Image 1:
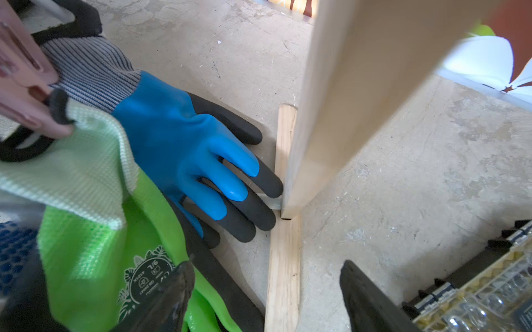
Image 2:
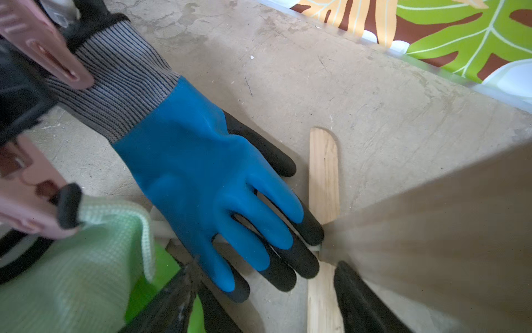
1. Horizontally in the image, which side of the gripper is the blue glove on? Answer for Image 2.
Left
